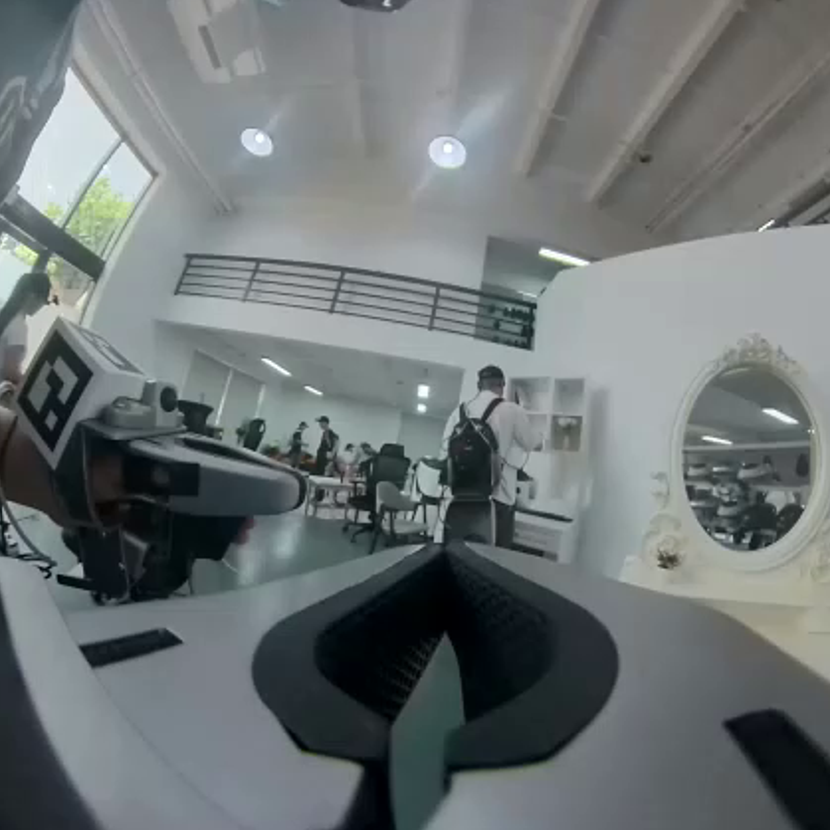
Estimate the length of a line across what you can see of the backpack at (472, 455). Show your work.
Actual span ≈ 46.1 cm
Edges: (471, 498), (473, 419)
Span in pixels = sqrt((473 - 471)^2 + (498 - 419)^2) = 79 px
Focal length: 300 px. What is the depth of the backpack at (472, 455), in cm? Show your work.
Depth = focal length * actual span / span in pixels = 300 * 46.1 / 79 = 175.1 cm
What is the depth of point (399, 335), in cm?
397.7
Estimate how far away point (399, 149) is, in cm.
414.7
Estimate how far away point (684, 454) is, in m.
0.775
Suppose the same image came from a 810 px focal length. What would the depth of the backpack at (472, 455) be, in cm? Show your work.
Depth = focal length * actual span / span in pixels = 810 * 46.1 / 79 = 472.7 cm
